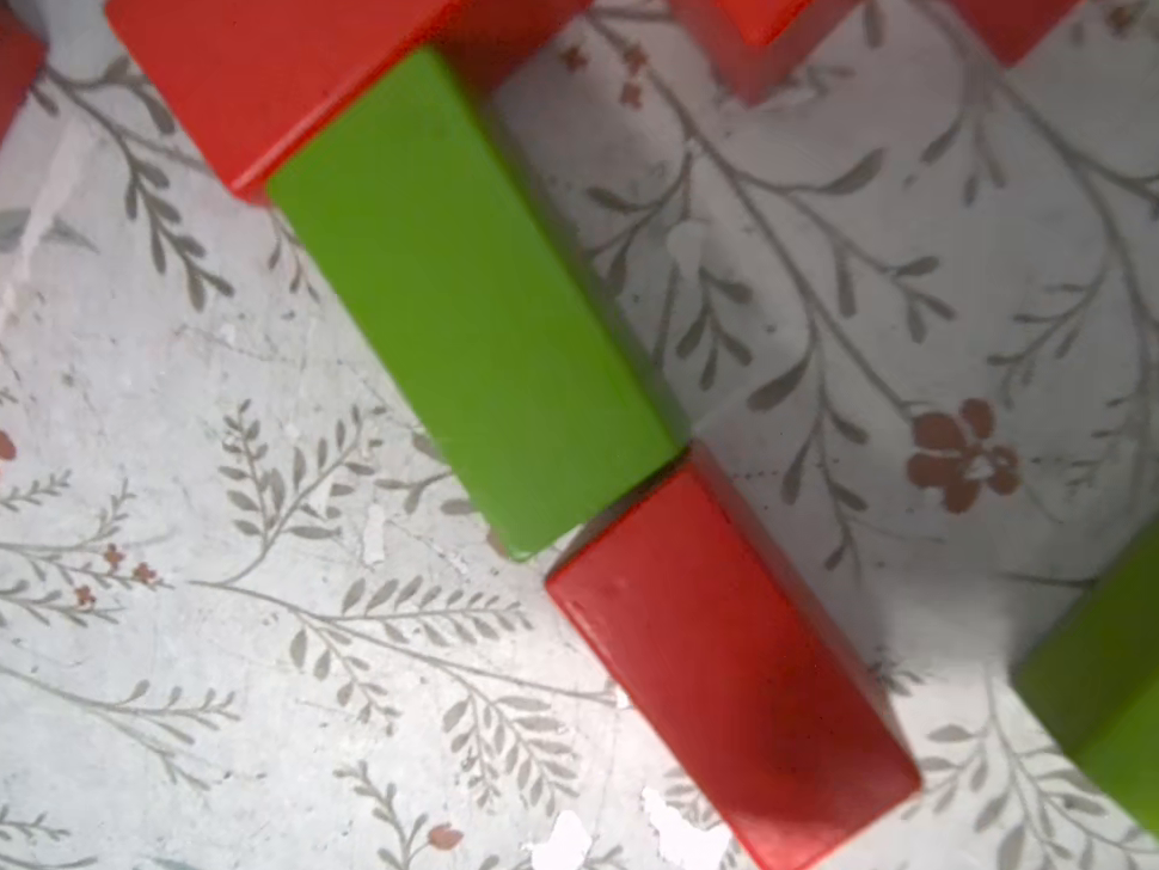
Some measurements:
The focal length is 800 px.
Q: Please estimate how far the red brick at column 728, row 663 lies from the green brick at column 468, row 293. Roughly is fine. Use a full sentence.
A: Between the red brick at column 728, row 663 and the green brick at column 468, row 293, the distance is 61 millimeters.
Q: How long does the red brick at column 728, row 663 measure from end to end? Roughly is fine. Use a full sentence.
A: End to end, the red brick at column 728, row 663 spans about 57 millimeters.
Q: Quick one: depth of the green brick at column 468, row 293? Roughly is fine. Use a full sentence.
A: The green brick at column 468, row 293 sits 109 millimeters from the camera.
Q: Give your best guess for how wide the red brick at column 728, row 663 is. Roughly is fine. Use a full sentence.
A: The estimated width of the red brick at column 728, row 663 is 28 millimeters.
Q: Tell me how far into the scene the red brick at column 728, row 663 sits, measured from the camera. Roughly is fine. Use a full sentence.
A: The estimated depth of the red brick at column 728, row 663 from the camera is 118 millimeters.
